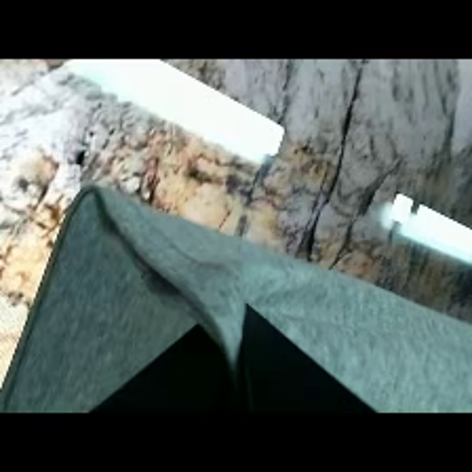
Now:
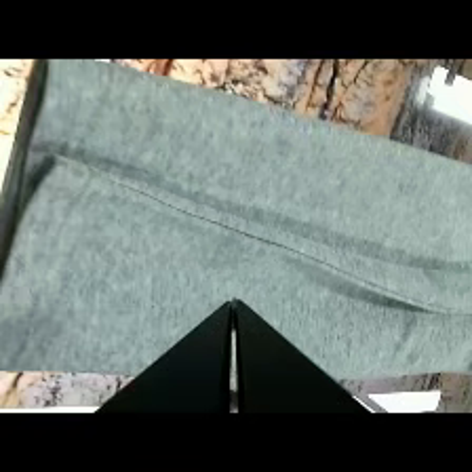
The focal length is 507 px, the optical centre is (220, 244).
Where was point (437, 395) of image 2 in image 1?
out of view
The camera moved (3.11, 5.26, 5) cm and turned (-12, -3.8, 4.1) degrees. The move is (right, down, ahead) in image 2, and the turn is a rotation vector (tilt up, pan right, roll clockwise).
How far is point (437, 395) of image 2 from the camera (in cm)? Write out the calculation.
Same point in image 1: out of view, so can't triangulate
Depth ≈ 44.1 cm
